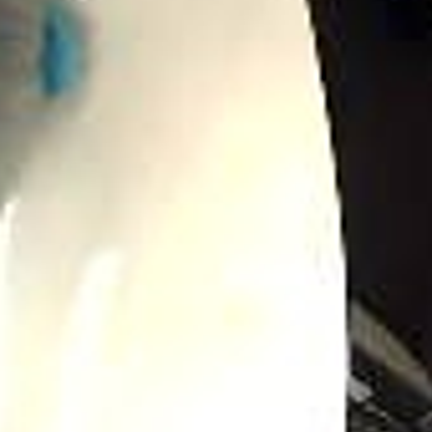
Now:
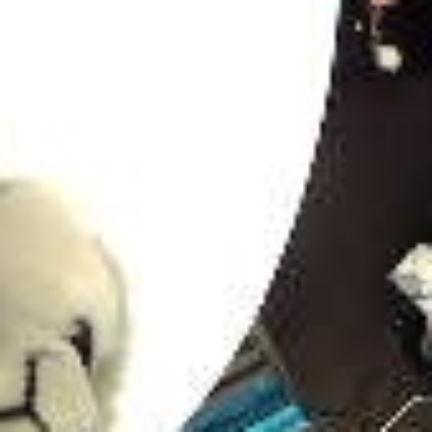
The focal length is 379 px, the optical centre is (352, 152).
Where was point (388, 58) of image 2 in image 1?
out of view
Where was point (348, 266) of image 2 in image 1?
out of view
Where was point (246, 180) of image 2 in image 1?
[213, 347]
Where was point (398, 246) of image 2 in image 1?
out of view
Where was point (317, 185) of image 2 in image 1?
[416, 168]
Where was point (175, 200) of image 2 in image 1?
[108, 403]
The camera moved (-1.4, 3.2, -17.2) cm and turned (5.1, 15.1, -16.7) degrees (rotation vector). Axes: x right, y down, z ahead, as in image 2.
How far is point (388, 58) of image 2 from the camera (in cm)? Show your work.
Match in image 1: out of view, so can't triangulate
Depth ≈ 92.1 cm
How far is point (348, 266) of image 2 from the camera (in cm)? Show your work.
Match in image 1: out of view, so can't triangulate
Depth ≈ 117.1 cm
